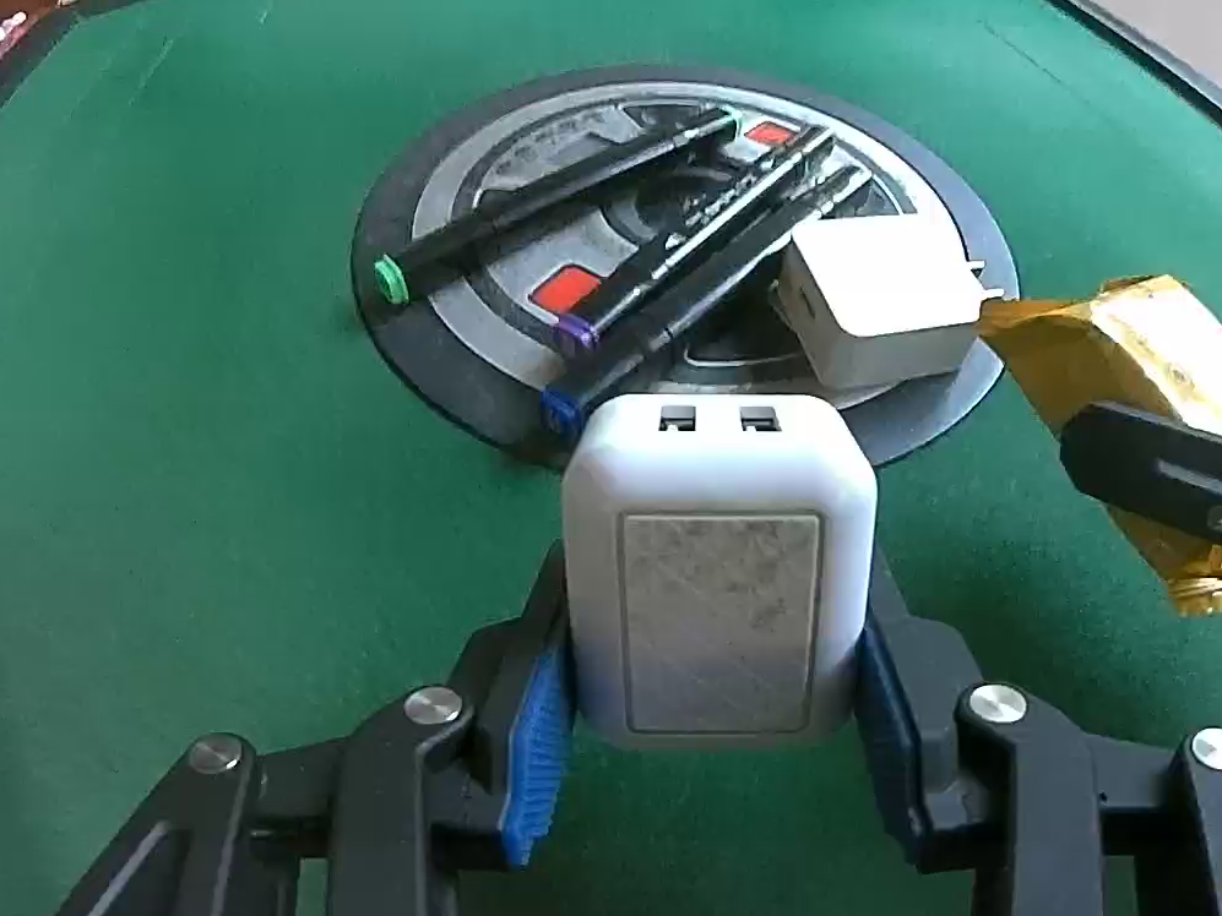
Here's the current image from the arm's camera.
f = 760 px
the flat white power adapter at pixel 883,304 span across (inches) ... 2.2
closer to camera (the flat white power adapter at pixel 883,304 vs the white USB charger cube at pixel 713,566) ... white USB charger cube
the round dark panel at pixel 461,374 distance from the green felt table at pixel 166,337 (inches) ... 4.1
